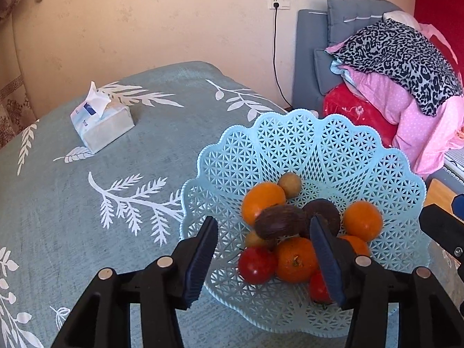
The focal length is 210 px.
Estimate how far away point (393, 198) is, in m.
0.18
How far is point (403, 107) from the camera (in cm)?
92.0
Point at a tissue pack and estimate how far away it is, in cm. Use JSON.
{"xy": [99, 120], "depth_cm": 24.6}
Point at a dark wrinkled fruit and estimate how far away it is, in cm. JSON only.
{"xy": [280, 220], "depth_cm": 14.9}
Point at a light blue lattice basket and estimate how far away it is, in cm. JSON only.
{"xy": [342, 162], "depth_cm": 22.9}
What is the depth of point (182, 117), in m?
0.33
